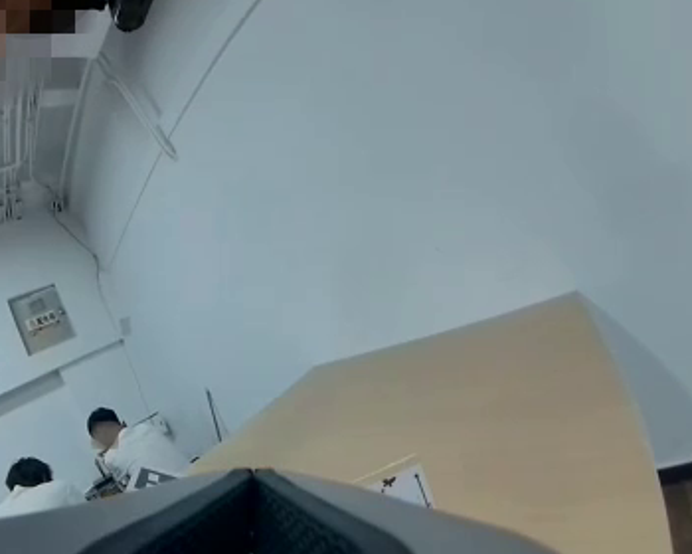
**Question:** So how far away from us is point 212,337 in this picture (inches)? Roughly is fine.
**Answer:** 60 in

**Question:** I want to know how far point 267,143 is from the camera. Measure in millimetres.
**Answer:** 1080 mm

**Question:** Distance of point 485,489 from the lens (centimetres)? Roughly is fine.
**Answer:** 34 cm

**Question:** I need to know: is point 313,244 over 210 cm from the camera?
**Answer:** nope

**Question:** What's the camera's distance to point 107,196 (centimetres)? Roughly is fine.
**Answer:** 169 cm

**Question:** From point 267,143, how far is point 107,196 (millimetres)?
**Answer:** 1505 mm

